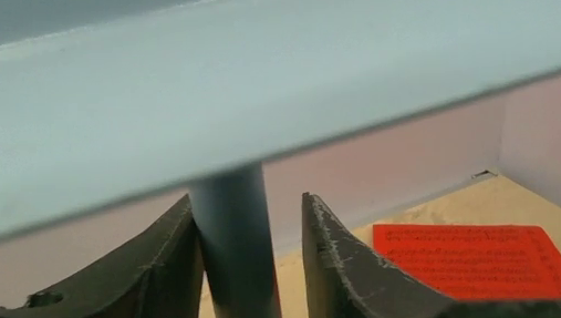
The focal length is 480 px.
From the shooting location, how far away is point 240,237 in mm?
118

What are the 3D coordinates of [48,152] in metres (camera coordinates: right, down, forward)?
(-0.036, -0.001, 0.073)

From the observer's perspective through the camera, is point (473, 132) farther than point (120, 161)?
Yes

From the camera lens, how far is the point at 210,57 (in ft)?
0.26

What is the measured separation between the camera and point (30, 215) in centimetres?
7.2

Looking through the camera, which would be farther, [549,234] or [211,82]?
[549,234]

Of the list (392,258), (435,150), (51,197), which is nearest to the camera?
(51,197)

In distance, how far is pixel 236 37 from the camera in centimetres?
7.9

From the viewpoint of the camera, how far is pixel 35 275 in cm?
60.7

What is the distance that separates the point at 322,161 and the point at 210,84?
63.4 cm

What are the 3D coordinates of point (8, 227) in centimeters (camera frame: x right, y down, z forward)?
(-4.1, 1.0, 7.1)

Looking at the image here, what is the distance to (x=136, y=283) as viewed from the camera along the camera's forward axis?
8.1cm

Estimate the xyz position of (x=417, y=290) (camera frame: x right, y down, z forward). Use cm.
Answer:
(2.2, 2.1, 7.8)

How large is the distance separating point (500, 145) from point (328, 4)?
2.839 feet

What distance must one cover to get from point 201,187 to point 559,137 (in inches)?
30.47

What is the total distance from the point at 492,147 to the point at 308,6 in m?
0.85

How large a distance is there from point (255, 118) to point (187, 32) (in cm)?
1.8

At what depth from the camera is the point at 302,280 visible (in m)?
0.66

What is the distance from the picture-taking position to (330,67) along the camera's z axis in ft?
0.26

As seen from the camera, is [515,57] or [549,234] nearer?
[515,57]

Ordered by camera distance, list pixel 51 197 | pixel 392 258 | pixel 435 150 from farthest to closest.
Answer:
pixel 435 150, pixel 392 258, pixel 51 197

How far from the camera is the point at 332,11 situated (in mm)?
80
